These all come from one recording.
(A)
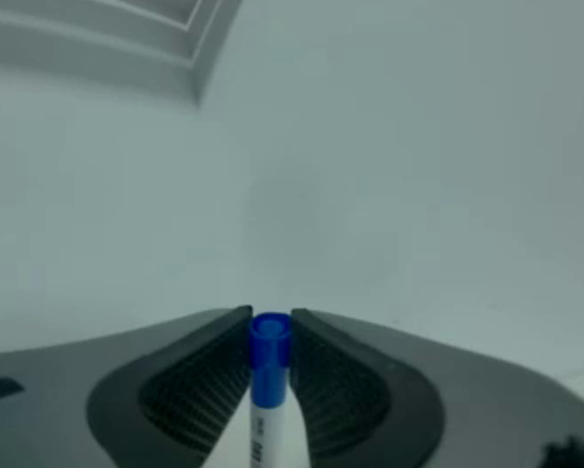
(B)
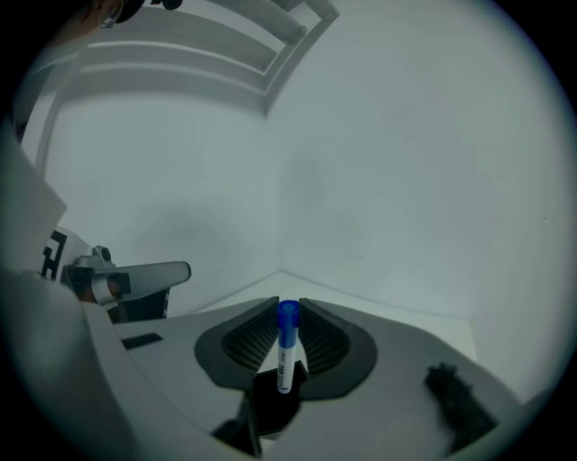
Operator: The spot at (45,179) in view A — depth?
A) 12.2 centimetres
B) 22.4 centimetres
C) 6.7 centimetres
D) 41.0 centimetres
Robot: D
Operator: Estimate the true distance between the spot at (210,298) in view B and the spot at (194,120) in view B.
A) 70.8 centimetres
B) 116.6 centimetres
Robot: A
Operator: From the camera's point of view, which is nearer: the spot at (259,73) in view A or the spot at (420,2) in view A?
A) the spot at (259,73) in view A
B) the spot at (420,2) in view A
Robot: B
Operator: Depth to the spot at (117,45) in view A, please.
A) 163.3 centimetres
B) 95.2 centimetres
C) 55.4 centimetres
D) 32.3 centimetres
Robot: C
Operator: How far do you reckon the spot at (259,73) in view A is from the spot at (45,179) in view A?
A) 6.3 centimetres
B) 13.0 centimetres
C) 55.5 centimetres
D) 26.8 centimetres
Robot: C
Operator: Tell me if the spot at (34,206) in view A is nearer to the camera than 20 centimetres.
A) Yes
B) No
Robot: B
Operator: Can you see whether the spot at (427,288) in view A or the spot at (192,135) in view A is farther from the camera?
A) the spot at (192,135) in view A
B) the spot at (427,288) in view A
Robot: A
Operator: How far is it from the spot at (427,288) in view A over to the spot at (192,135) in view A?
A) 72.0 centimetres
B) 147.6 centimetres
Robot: A
